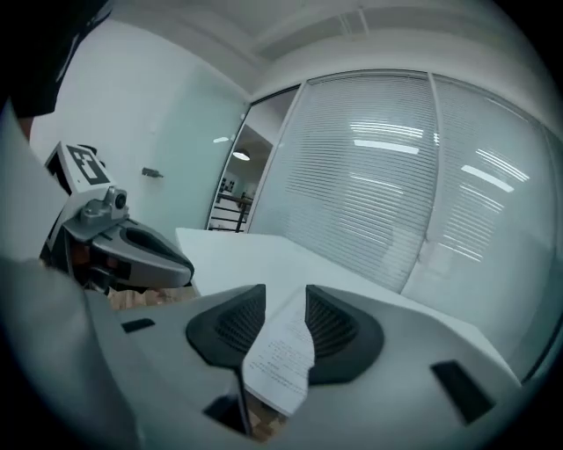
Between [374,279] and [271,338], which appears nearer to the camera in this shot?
[271,338]

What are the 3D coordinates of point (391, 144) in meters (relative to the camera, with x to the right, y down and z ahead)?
(0.554, -0.398, 0.523)

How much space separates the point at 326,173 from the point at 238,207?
206.0 cm

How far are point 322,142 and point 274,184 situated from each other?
440 millimetres

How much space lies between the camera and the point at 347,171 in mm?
660

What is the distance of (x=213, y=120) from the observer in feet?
3.899

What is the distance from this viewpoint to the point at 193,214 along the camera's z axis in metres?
1.410

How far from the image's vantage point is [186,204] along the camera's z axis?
4.280 feet

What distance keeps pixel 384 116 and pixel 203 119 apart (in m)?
1.659

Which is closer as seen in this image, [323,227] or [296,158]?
[323,227]

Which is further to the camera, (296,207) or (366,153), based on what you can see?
(296,207)

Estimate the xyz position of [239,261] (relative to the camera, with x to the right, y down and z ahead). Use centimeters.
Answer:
(-13.2, 11.8, 36.3)

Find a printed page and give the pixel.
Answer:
(280, 356)

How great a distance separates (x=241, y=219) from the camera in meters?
2.379

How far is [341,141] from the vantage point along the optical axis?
2.273 ft

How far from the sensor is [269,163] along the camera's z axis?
3.295 ft

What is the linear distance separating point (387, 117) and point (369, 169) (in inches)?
14.54

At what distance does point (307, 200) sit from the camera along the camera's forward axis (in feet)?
2.580
